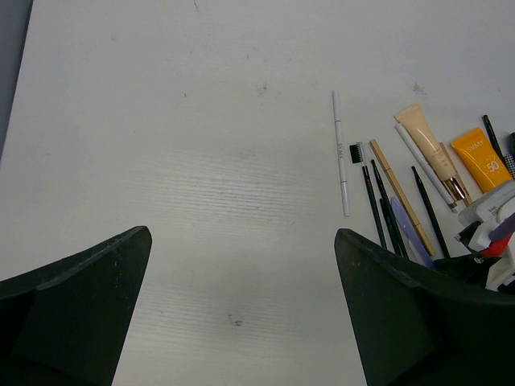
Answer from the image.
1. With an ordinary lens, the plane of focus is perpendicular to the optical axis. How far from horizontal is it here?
8 deg
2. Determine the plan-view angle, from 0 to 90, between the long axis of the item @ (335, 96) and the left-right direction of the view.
87 deg
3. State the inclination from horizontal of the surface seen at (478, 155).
8 deg
